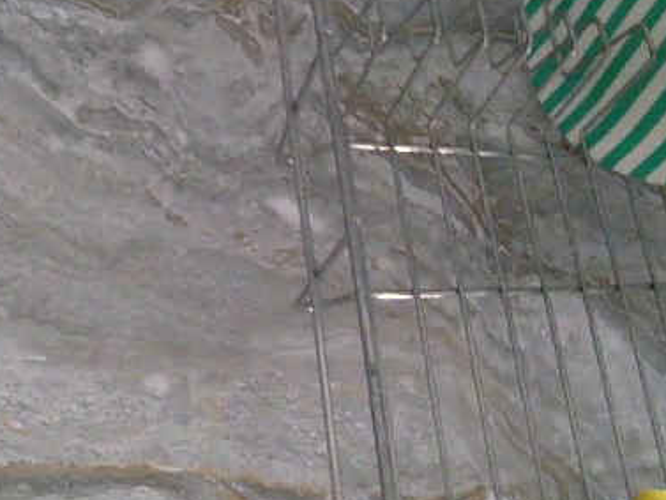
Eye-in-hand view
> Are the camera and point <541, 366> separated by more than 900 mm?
No
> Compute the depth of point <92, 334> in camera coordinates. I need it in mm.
302 mm
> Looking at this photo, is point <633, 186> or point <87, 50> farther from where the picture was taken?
Point <633, 186>
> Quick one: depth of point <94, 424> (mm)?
289 mm
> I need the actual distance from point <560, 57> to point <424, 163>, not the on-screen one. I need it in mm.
114 mm
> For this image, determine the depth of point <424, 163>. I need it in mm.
406 mm
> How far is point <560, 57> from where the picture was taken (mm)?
438 mm
